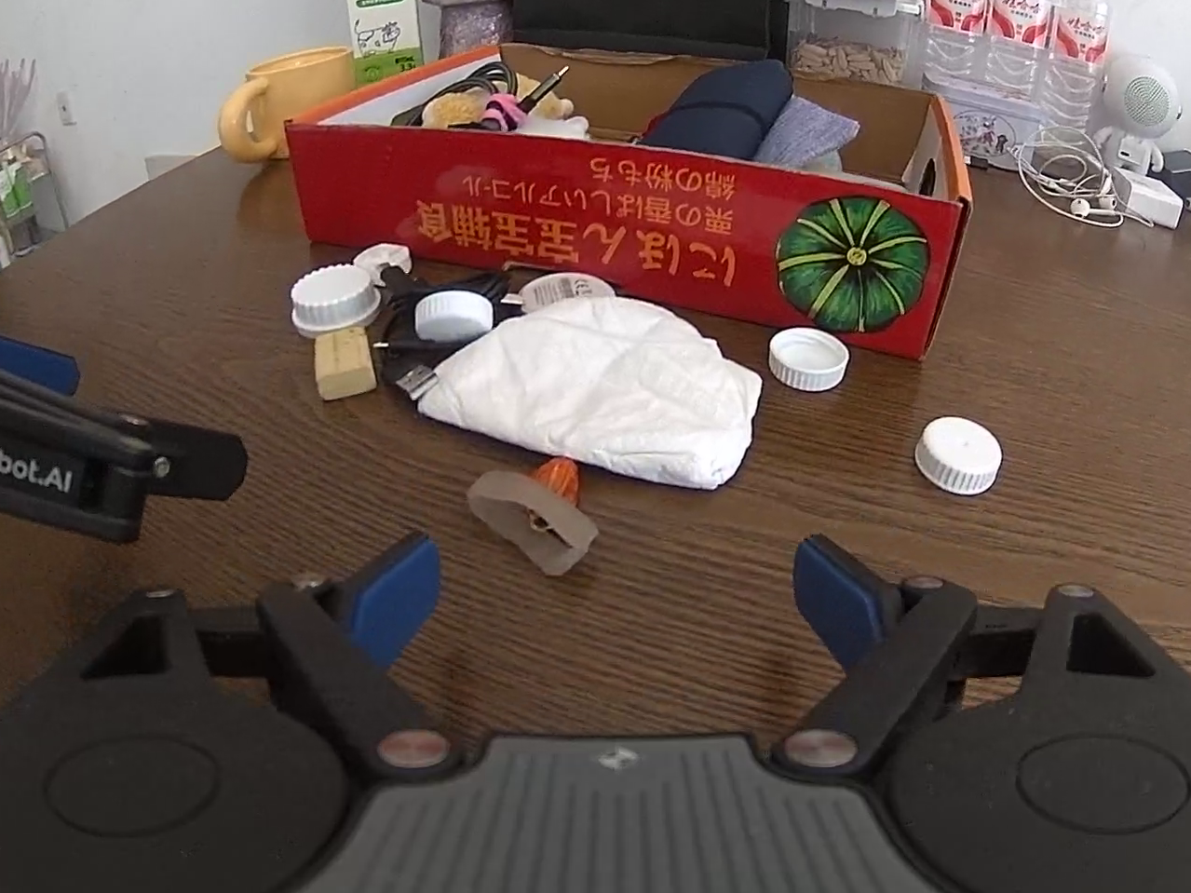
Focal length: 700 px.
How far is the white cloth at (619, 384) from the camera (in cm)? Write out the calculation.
Real size ≈ 10.4 cm
Endpoints: (470, 344), (751, 420)
Size in the image = √((751 − 470)² + (420 − 344)²) = 291 px
Depth = focal length × real size ÷ size in the image = 700 × 10.4 ÷ 291 = 25.0 cm
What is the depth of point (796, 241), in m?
0.256
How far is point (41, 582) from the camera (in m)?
0.163
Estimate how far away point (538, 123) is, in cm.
37.2
